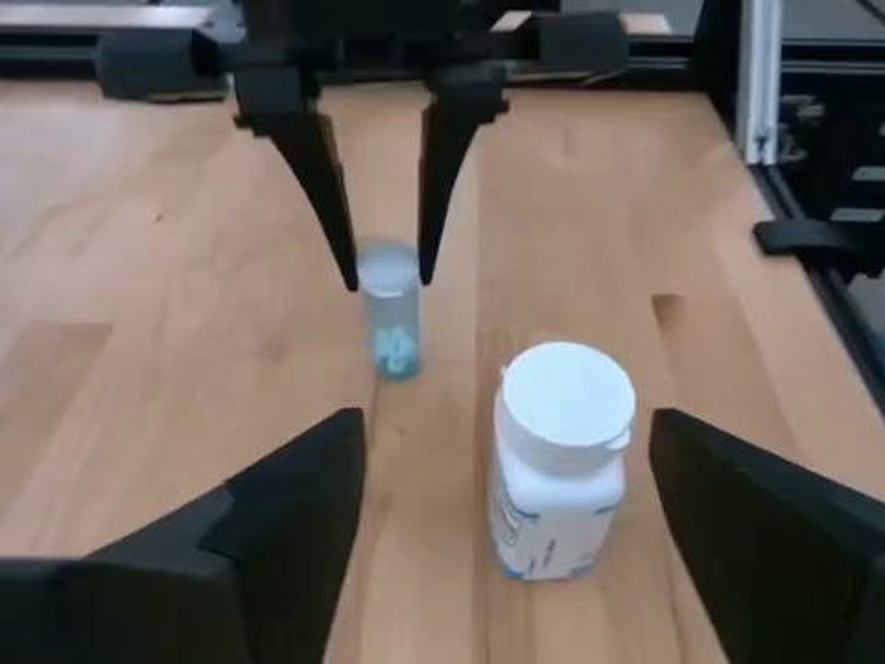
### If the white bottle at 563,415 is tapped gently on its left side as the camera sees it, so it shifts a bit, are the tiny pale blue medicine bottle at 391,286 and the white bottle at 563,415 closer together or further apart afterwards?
Further apart

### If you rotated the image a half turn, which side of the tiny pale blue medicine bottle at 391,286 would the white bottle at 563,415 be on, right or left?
Left

